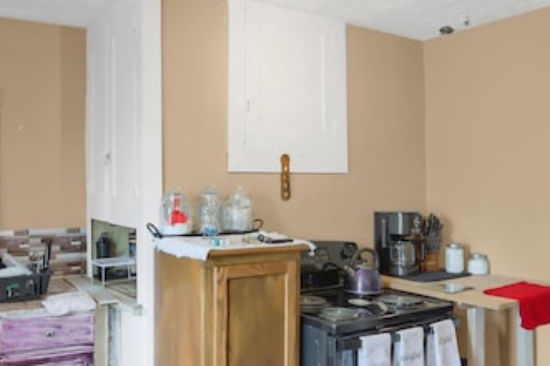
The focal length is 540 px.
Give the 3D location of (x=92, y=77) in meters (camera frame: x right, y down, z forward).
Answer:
(-1.07, -0.62, 3.02)

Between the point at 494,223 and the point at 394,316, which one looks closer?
the point at 394,316

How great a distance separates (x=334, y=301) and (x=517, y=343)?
3.80 feet

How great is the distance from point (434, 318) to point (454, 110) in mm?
1465

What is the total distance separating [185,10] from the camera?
2.54 meters

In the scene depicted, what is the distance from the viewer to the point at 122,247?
2883 mm

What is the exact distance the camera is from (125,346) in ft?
8.72

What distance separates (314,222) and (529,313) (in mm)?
1100

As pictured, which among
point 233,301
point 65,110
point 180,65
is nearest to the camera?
point 233,301

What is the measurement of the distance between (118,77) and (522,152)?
2.24m

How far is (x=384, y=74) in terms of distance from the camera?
3407mm

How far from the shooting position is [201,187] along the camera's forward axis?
2584 millimetres

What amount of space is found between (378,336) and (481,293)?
2.56 ft

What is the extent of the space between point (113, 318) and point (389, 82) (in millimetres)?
2160

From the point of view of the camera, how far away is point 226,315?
81.7 inches

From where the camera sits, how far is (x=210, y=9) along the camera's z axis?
262 centimetres

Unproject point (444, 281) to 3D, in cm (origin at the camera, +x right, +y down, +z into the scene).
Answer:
(89, 53, 300)

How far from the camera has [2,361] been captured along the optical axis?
7.37 feet

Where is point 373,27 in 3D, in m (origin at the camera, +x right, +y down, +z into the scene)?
(0.56, -0.92, 3.28)

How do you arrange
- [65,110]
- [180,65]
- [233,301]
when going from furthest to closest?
[65,110], [180,65], [233,301]

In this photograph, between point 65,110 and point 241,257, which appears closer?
point 241,257

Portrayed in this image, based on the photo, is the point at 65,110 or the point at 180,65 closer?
the point at 180,65

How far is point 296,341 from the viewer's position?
2272 mm
